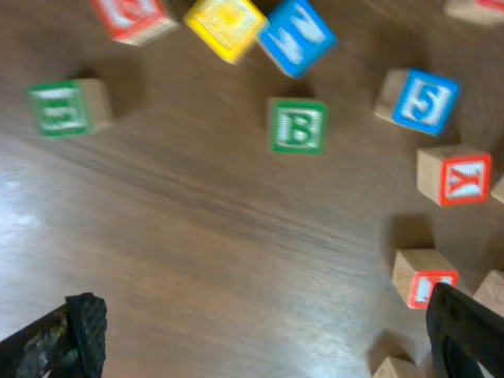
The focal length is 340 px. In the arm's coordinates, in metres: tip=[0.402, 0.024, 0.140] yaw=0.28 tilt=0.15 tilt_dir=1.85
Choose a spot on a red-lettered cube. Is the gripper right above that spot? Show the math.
Red-lettered cube: pixel (452, 166)
Spot straight below the gripper: (254, 173)
Offset right in the picture ~ 0.120 m
Offset up in the picture ~ 0.013 m
Picture right, in the arm's axes = (cos(yaw), sin(yaw)) = (cos(0.28), sin(0.28)) = (0.961, 0.276)
Picture up, in the arm's axes = (-sin(yaw), cos(yaw)) = (-0.276, 0.961)
Move = offset right * picture right + offset up * picture up = 0.120 * (0.961, 0.276) + 0.013 * (-0.276, 0.961) = (0.112, 0.046) m
Target = tip + move = (0.402, 0.024) + (0.112, 0.046) = (0.514, 0.070) m
Length of the move = sqrt(0.112**2 + 0.046**2) = 0.121 m
Lined up (within 0.02 m)? 0.121 >= 0.02, so no
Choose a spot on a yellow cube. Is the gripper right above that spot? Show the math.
Yellow cube: pixel (228, 21)
Spot straight below the gripper: (254, 173)
Offset right in the picture ~ -0.014 m
Offset up in the picture ~ 0.092 m
Picture right, in the arm's axes = (cos(yaw), sin(yaw)) = (cos(0.28), sin(0.28)) = (0.961, 0.276)
Picture up, in the arm's axes = (-sin(yaw), cos(yaw)) = (-0.276, 0.961)
Move = offset right * picture right + offset up * picture up = -0.014 * (0.961, 0.276) + 0.092 * (-0.276, 0.961) = (-0.039, 0.085) m
Target = tip + move = (0.402, 0.024) + (-0.039, 0.085) = (0.363, 0.109) m
Length of the move = sqrt((-0.039)**2 + 0.085**2) = 0.094 m
Lined up (within 0.02 m)? 0.094 >= 0.02, so no
